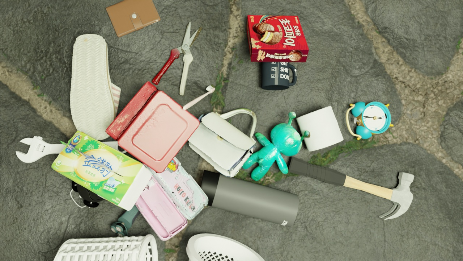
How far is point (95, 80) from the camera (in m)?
0.810
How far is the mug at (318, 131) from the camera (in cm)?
84.8
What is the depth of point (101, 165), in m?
0.667
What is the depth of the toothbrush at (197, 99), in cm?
79.6
